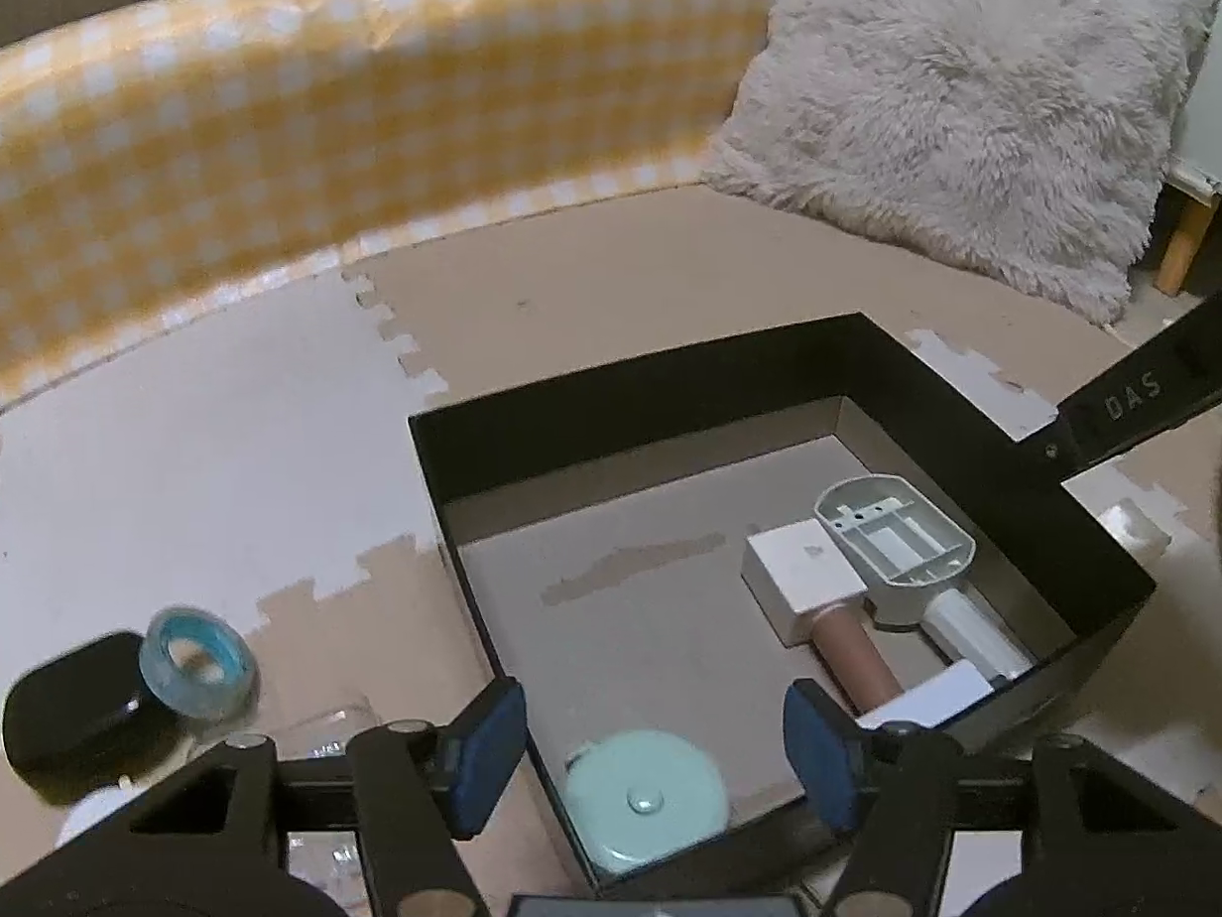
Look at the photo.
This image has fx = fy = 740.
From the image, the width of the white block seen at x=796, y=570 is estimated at 4cm.
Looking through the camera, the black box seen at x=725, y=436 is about 32cm away.
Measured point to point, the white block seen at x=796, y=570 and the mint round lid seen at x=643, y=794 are 10cm apart.
